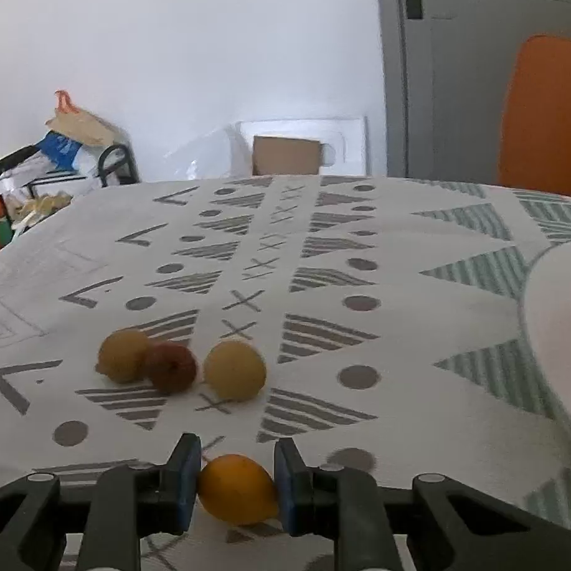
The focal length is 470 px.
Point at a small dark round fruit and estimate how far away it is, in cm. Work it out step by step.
Location: (170, 365)
Edges: (143, 368), (197, 368)
Size in pixels = 197 - 143 = 54 px
True size: about 2.6 cm
Distance from the camera = focal length * true size / size in pixels = 470 * 2.6 / 54 = 22.6 cm
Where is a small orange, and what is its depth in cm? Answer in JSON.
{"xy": [235, 489], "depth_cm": 12.1}
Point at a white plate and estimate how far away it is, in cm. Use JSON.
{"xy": [564, 284], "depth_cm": 19.6}
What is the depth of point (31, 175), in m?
1.791
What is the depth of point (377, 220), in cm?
33.1
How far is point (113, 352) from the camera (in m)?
0.226
